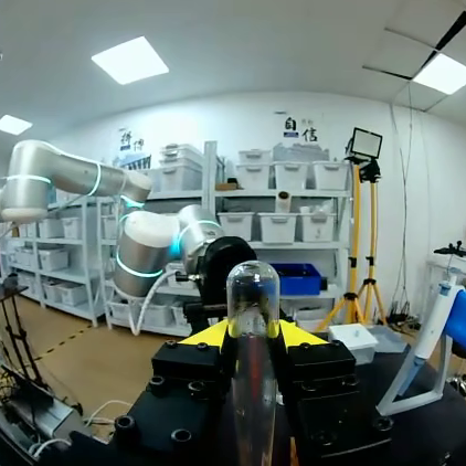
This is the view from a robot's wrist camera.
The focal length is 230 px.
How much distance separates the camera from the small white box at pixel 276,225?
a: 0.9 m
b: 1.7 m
b
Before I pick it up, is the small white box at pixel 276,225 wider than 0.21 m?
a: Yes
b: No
a
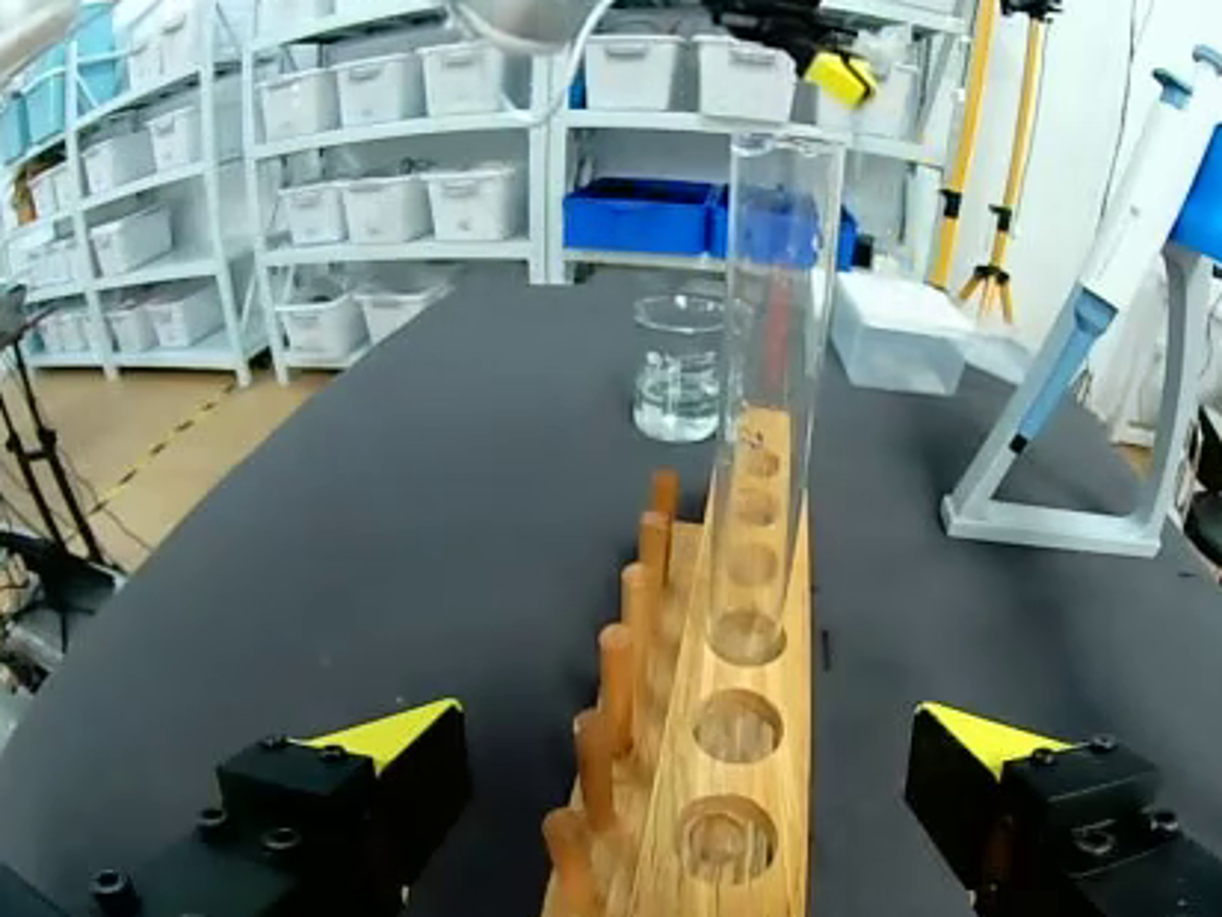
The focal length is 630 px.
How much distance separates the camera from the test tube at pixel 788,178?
0.1 m
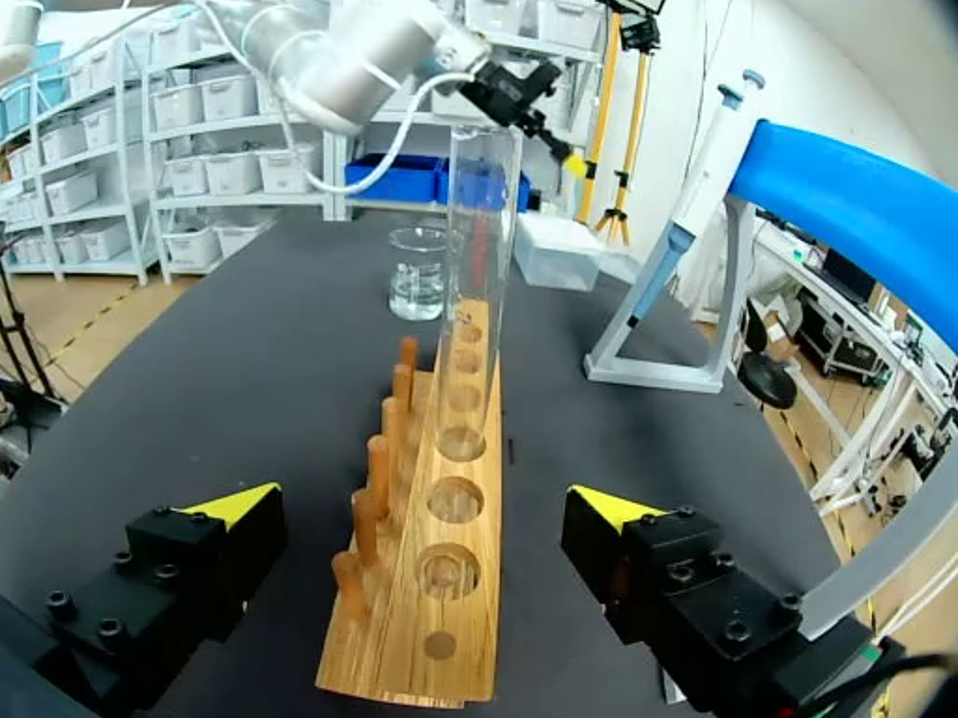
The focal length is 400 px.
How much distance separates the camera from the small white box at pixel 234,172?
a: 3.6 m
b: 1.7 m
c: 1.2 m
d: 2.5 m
b
